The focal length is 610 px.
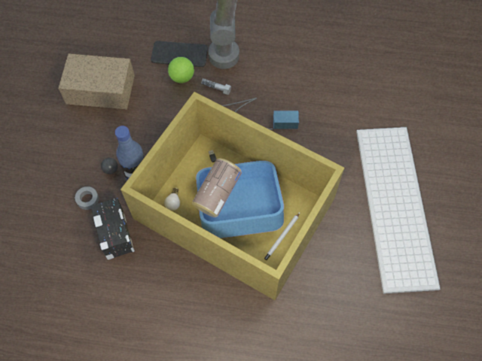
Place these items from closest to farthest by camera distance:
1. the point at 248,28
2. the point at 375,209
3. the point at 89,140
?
the point at 375,209, the point at 89,140, the point at 248,28

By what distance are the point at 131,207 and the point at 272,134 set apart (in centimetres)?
36.8

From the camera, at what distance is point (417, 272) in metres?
1.424

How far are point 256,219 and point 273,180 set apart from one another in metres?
0.166

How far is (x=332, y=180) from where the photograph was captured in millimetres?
1356

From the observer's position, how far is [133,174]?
1365 mm

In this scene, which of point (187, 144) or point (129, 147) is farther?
point (187, 144)

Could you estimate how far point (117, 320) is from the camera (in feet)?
4.571

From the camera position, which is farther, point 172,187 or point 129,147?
point 172,187

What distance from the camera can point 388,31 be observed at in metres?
1.750

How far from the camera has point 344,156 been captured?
1575 millimetres

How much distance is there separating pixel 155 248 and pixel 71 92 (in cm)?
47.7

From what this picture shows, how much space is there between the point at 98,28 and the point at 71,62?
0.648ft

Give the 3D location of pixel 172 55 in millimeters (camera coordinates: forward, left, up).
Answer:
(1708, 191, 351)

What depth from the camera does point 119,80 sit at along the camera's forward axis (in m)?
1.590

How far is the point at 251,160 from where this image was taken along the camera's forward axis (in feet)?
5.136

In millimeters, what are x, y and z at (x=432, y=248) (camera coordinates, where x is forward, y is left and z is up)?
(1464, -459, -163)
